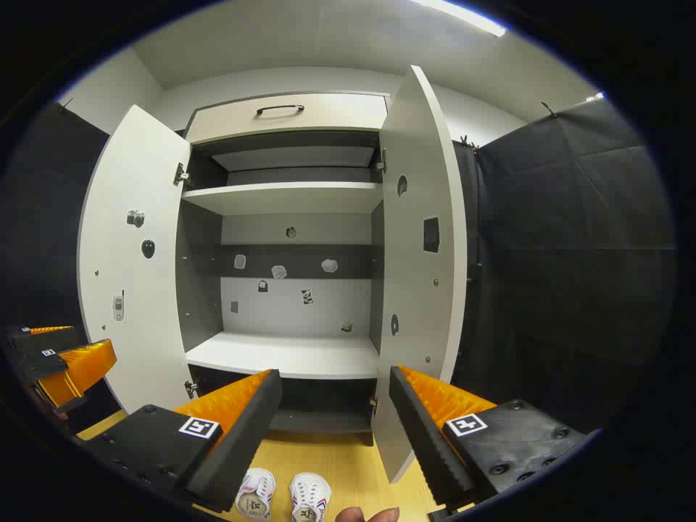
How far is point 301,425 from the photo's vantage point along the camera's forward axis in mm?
445

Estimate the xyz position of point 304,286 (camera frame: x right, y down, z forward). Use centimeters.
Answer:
(-13.6, 9.3, 72.3)

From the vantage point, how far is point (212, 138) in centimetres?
42.6

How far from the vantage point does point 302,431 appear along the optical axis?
421mm

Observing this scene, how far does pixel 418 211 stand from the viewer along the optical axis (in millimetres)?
288

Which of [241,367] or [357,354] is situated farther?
[357,354]

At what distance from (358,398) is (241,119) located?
93.3cm

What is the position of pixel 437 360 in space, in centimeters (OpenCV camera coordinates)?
(9.3, 11.4, 20.6)

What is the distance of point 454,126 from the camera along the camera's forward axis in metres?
1.111

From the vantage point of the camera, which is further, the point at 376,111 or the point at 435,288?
the point at 376,111

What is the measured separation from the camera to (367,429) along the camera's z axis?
43.6 centimetres

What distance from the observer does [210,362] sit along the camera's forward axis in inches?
16.93

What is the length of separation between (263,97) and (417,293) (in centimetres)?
63.7

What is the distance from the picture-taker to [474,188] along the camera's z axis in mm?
1080

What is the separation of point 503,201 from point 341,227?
0.806 meters

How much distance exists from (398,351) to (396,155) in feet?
1.230

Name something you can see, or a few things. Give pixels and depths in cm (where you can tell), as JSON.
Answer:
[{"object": "open shoe cabinet", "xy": [294, 355], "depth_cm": 53.7}, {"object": "wood floor", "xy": [338, 453]}]

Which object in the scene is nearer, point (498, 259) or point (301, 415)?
point (301, 415)
